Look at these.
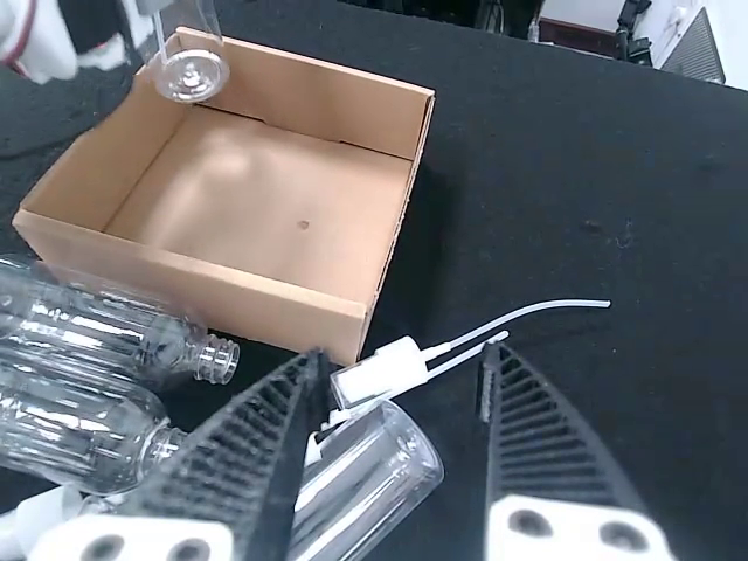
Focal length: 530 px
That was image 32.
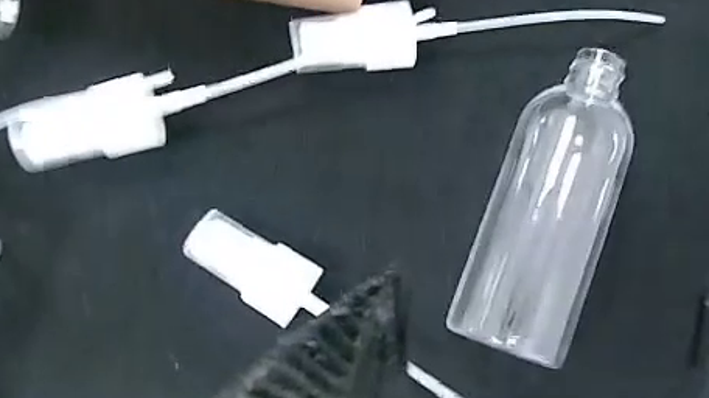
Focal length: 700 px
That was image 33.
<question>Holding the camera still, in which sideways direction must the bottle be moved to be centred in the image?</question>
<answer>Left.</answer>
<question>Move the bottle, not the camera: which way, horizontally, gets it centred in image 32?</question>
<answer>Right.</answer>
